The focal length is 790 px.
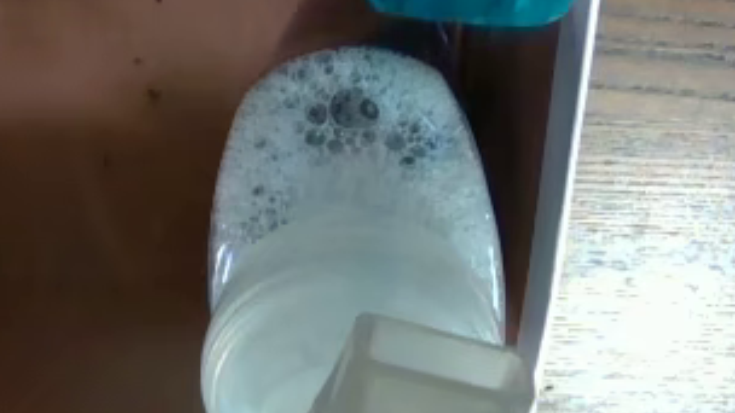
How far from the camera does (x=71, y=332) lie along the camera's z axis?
221mm

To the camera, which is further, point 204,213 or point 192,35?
point 204,213

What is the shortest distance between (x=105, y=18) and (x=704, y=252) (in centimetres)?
19.5

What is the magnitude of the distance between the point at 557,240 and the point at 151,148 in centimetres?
12.7

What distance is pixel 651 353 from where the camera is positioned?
0.904 ft

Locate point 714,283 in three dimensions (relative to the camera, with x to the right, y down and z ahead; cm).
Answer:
(11.0, 2.4, 26.4)

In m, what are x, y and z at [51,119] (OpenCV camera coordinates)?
(-0.090, -0.025, 0.216)

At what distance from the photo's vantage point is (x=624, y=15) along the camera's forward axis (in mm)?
218

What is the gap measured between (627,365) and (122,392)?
0.170 meters

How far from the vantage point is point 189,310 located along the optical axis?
23.6cm

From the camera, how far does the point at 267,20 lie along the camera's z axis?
0.686ft

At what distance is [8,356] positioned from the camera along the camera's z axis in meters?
0.208

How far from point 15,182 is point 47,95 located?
3.0cm

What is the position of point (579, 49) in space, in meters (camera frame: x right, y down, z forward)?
(0.033, -0.025, 0.126)

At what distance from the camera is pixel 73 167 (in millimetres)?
223

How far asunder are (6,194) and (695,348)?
0.749ft

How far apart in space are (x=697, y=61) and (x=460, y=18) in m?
0.165

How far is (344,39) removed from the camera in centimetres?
21.4

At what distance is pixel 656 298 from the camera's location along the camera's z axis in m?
0.265
